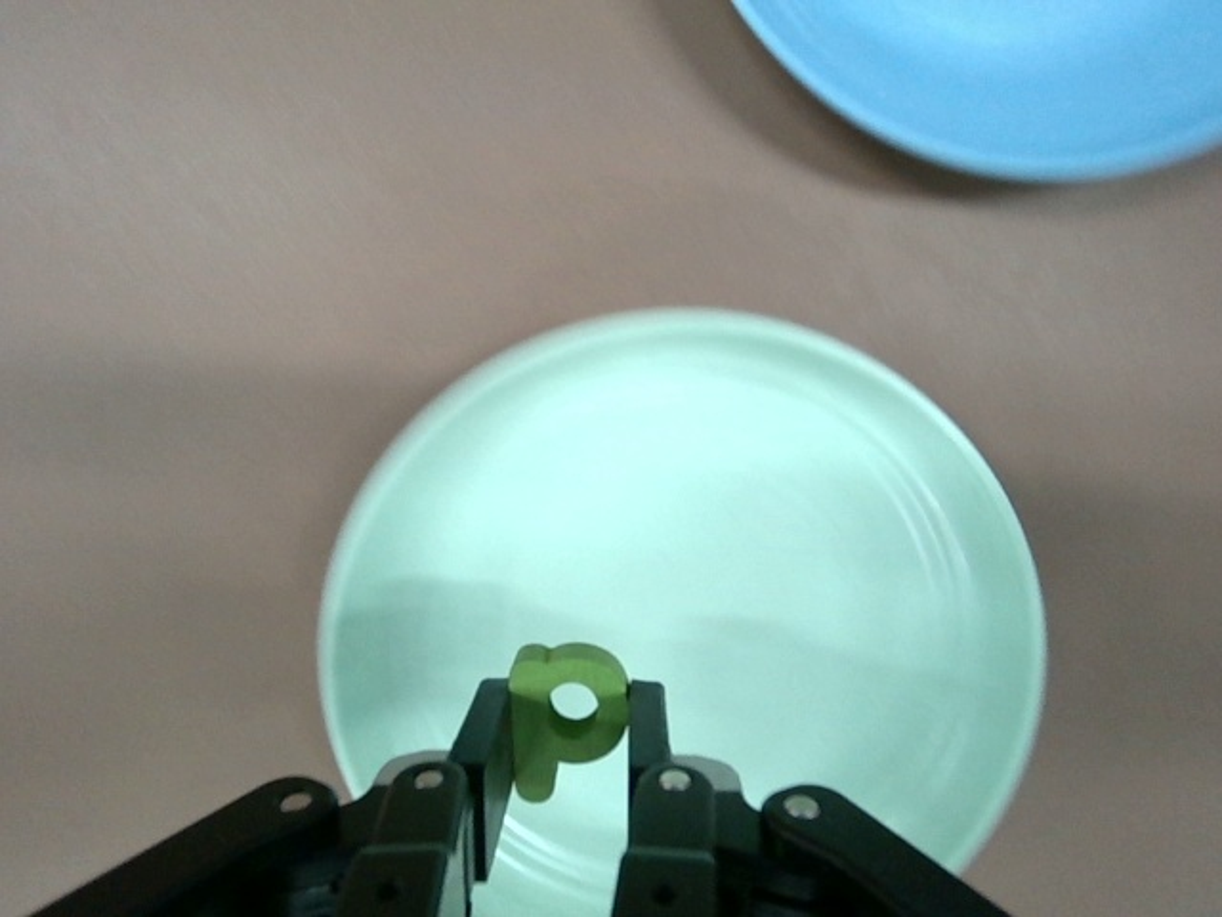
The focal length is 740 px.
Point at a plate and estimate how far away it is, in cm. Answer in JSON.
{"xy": [711, 495], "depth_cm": 21.5}
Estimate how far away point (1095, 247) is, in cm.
20.8
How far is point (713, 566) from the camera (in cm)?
21.9
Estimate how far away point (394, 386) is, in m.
0.215
